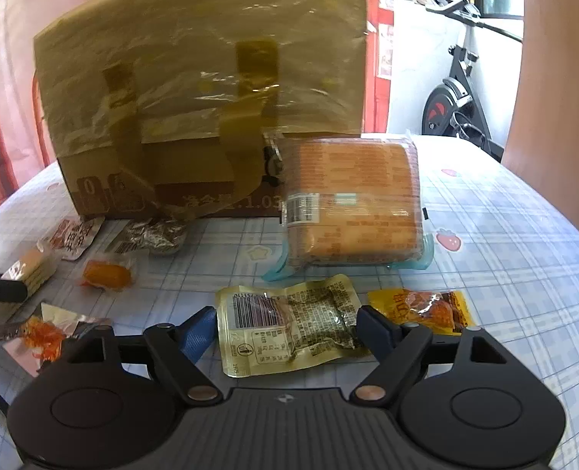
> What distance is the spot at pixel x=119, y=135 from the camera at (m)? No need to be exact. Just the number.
0.20
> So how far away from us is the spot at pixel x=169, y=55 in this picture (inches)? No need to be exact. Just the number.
6
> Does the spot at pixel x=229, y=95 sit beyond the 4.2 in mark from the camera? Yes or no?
Yes
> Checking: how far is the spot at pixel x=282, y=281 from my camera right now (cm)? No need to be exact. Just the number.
19
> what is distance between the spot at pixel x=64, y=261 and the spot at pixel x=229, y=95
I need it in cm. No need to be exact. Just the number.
21
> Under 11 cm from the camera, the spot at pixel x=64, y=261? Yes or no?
No
